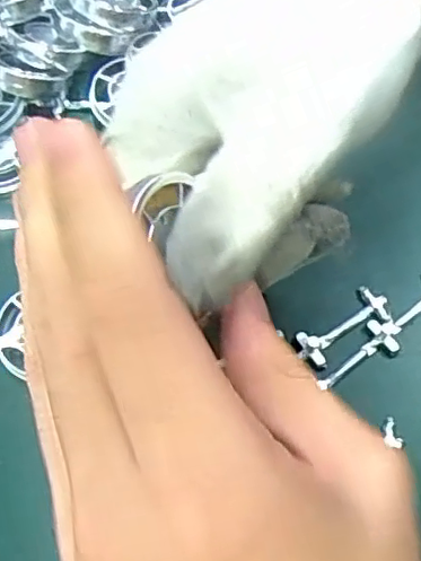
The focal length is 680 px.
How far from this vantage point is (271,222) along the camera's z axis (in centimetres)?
16.1

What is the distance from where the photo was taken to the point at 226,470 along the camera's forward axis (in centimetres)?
11.7

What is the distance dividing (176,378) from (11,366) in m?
0.145

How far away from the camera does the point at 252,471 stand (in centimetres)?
11.8

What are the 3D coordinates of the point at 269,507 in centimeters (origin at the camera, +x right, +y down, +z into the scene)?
(1.0, 4.0, 11.7)

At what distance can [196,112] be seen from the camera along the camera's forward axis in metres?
0.180

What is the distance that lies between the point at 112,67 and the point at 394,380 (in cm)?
17.5

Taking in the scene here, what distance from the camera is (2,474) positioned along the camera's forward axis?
24.1 cm

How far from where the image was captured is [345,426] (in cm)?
15.7

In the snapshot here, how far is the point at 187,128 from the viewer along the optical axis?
18.1 cm

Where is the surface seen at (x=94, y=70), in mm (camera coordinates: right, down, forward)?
(-50, -89, 299)

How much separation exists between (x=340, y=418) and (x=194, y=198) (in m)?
0.062

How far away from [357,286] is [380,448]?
0.398ft

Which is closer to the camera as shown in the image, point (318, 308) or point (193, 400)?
point (193, 400)

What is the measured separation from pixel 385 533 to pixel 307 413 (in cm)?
3.2

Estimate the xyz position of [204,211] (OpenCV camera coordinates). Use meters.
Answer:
(-0.001, -0.016, 0.160)

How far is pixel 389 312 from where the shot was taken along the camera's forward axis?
0.860 feet

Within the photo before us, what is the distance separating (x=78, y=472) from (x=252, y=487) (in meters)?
0.035

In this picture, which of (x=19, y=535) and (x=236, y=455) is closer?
(x=236, y=455)

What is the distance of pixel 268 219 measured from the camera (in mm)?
161

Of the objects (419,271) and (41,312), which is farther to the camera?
(419,271)

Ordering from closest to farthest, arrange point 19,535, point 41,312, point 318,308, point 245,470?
1. point 245,470
2. point 41,312
3. point 19,535
4. point 318,308

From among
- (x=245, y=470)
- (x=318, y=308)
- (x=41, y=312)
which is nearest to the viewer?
(x=245, y=470)
